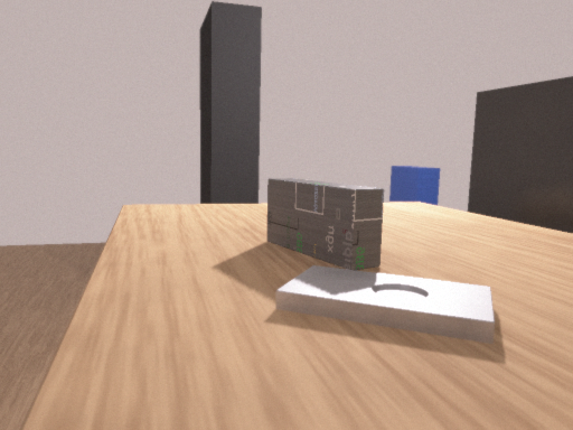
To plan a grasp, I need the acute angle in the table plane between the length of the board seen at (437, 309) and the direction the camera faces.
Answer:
68 deg
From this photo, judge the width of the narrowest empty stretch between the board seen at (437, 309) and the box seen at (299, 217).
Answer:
0.041 m
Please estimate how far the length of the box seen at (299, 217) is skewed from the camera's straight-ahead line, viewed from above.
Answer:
33 deg
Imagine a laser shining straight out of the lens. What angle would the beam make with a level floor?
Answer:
8 deg
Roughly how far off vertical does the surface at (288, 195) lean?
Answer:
0 deg
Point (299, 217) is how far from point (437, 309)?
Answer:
0.207 m
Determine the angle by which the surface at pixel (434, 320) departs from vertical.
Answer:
0 deg
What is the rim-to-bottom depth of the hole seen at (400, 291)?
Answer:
0.004 m
